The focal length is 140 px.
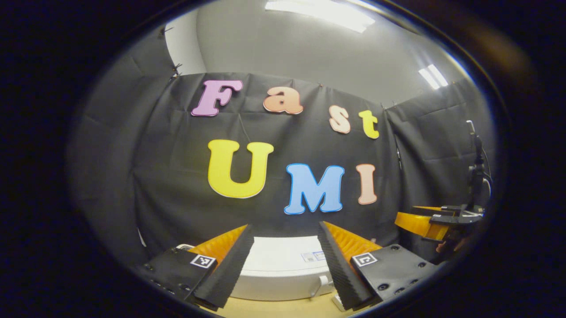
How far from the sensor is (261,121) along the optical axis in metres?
0.786

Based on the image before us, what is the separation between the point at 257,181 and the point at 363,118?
38.99 inches

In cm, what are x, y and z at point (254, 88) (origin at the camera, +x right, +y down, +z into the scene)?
(-18.9, -56.6, 83.1)

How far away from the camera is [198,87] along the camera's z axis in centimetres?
73.6

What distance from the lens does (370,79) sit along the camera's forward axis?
1491 millimetres

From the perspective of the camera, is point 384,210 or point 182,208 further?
point 384,210

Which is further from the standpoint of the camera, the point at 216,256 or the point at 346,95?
the point at 346,95

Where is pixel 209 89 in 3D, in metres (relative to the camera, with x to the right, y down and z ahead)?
(-0.499, -0.556, 0.751)

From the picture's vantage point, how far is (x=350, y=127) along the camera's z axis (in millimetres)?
921

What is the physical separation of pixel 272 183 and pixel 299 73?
2.039 meters

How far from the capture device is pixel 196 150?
652 millimetres

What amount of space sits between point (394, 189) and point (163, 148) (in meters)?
1.612

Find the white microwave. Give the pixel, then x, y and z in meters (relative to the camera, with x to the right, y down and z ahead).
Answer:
[283, 267], at (0.002, 0.368, 0.314)

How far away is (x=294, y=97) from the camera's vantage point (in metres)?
0.862

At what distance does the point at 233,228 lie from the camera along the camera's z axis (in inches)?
23.79

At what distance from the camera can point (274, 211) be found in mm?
680

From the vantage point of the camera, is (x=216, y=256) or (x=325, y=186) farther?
(x=325, y=186)

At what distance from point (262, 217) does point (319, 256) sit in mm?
369
